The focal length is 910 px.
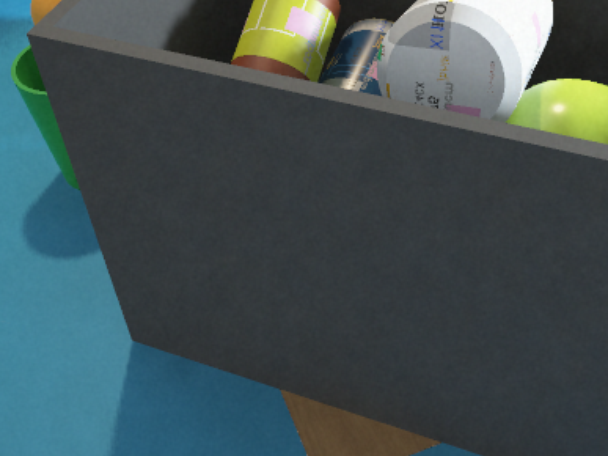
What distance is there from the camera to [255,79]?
353 mm

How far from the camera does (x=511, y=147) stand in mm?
322

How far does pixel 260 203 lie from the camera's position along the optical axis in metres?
0.404

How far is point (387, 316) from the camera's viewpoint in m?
0.426

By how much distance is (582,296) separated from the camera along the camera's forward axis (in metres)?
0.363

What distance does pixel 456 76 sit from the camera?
362mm

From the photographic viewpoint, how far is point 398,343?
438 mm

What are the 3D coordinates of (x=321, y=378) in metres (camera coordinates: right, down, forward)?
(0.009, 0.080, 0.489)

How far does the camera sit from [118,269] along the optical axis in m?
0.494

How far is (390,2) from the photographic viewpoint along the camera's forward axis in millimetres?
534
